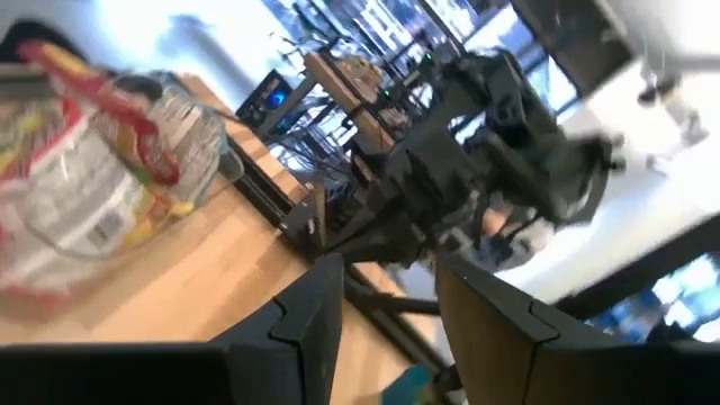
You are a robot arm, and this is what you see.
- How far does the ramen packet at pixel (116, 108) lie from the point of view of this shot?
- The ramen packet at pixel (116, 108) sits 0.302 m from the camera.
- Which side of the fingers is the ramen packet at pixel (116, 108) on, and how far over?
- Centering the tool tip on the ramen packet at pixel (116, 108) calls for a sideways translation of 0.217 m to the left.
